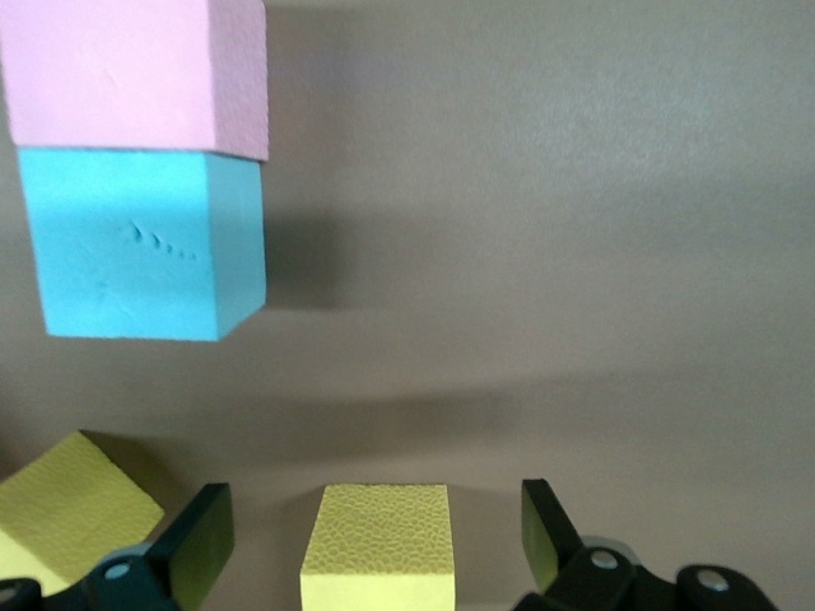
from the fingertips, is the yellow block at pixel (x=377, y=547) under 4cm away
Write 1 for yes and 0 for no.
0
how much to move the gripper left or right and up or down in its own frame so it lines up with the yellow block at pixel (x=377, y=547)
0.3cm left, then 4.5cm down
